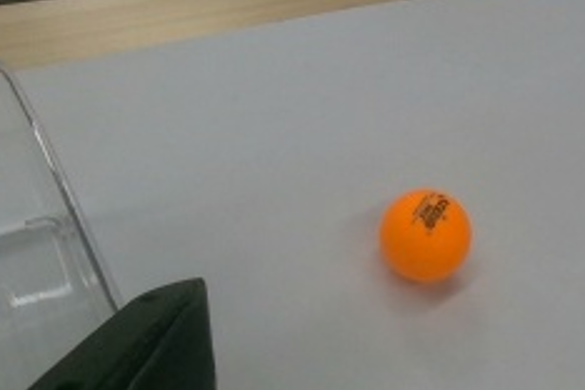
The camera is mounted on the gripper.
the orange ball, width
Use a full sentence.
A gripper closing on the orange ball needs an opening of about 3.8 cm.
